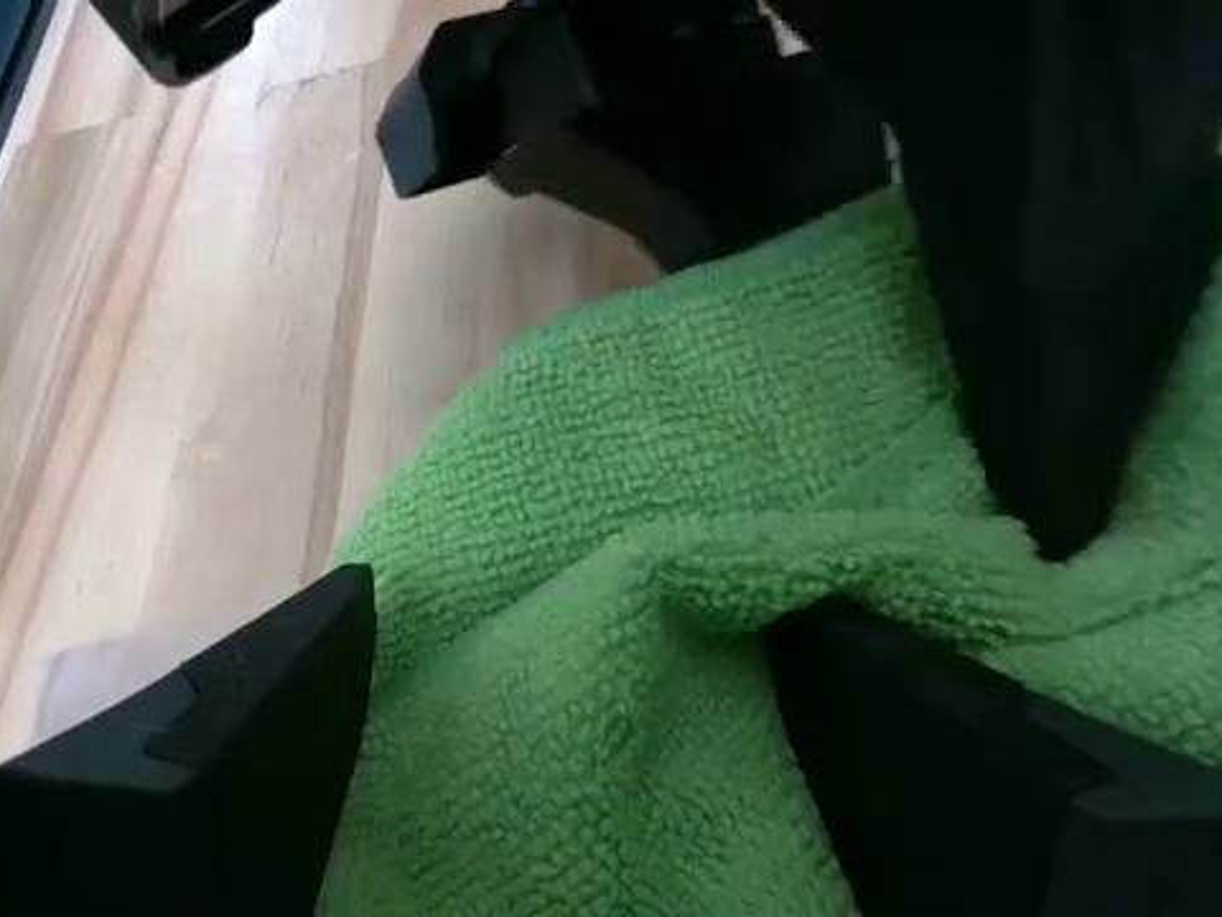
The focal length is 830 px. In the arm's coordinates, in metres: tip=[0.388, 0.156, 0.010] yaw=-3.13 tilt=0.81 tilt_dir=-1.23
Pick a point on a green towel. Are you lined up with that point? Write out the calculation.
Green towel: pixel (625, 510)
Where the gripper would land, going straight down: (576, 601)
Error right in the picture ≈ 0.007 m
Error up in the picture ≈ 0.012 m
Picture right, in the arm's axes = (cos(yaw), sin(yaw)) = (cos(-3.13), sin(-3.13)) = (-1.000, -0.012)
Picture up, in the arm's axes = (-sin(yaw), cos(yaw)) = (0.012, -1.000)
Move = error right · picture right + error up · picture up = 0.007 · (-1.000, -0.012) + 0.012 · (0.012, -1.000) = (-0.007, -0.012) m
Goal = tip + move = (0.388, 0.156) + (-0.007, -0.012) = (0.381, 0.144) m
Distance to move = √((-0.007)² + (-0.012)²) = 0.014 m
Lined up (within 0.02 m)? 0.014 < 0.02, so yes
